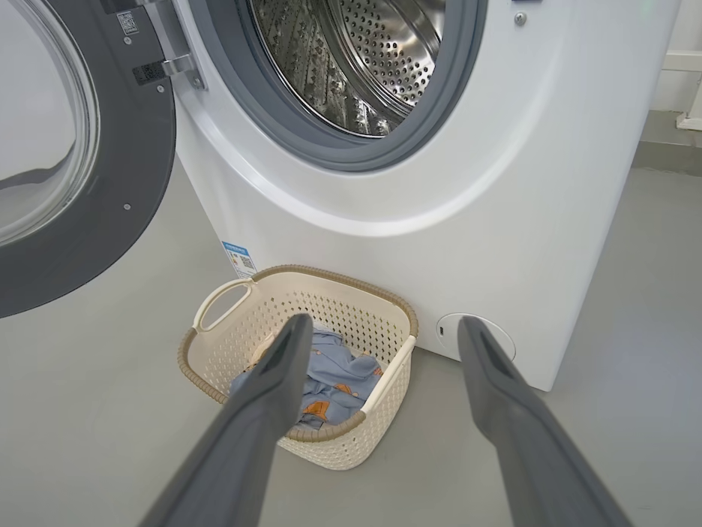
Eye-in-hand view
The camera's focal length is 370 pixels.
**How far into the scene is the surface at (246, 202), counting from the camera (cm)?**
The surface at (246, 202) sits about 56.0cm away.

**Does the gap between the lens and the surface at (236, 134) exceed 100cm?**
no

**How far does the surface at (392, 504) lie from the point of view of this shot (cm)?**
Depth: 42.5cm.

